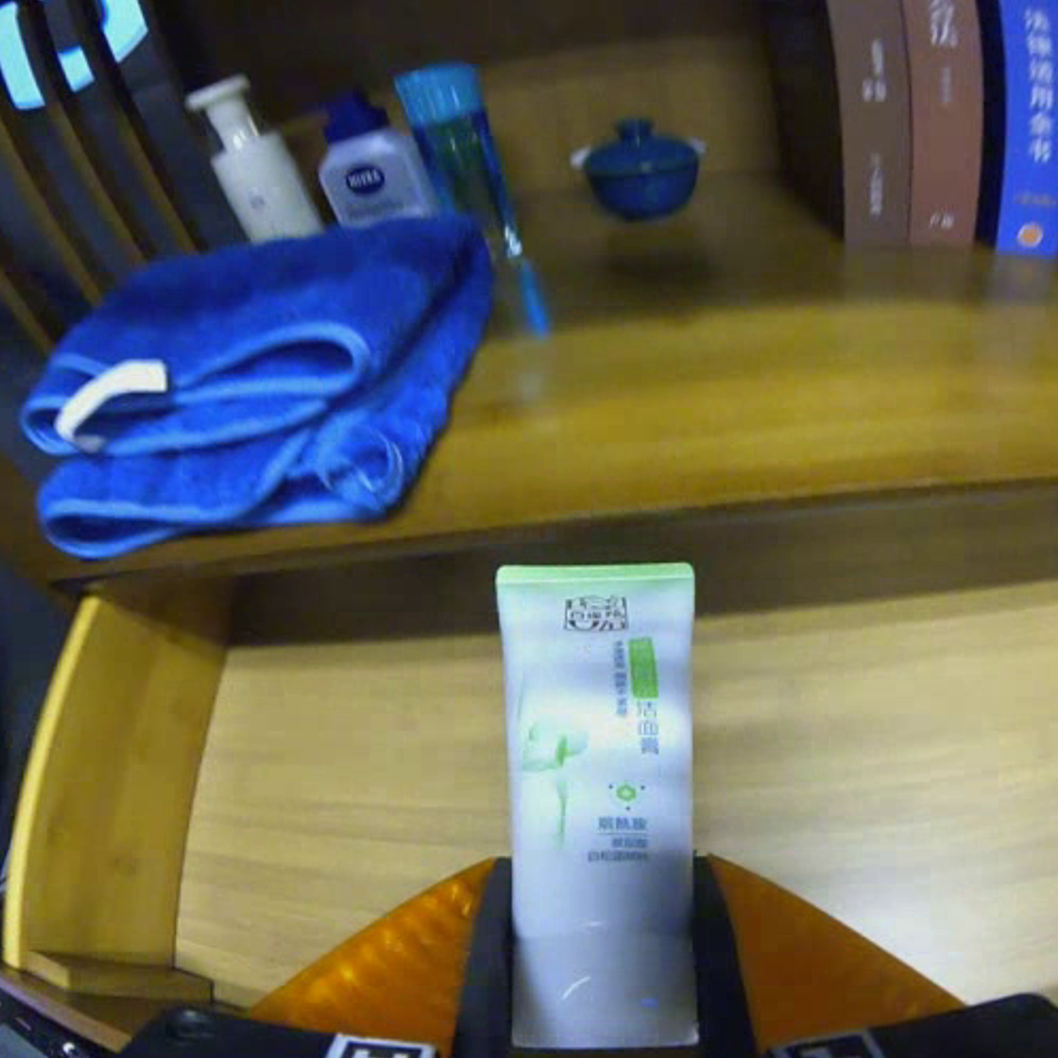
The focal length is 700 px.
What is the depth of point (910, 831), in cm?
24.5
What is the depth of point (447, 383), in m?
0.255
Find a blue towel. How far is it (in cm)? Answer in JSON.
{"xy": [321, 472], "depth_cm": 20.9}
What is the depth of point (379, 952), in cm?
9.8
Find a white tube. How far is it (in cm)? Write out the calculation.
Position in the image: (595, 621)
Edges: (513, 807), (692, 805)
Size in pixels = √((692 - 513)² + (807 - 805)²) = 179 px
True size ≈ 3.5 cm
Distance from the camera = focal length · true size / size in pixels = 700 · 3.5 / 179 = 13.7 cm
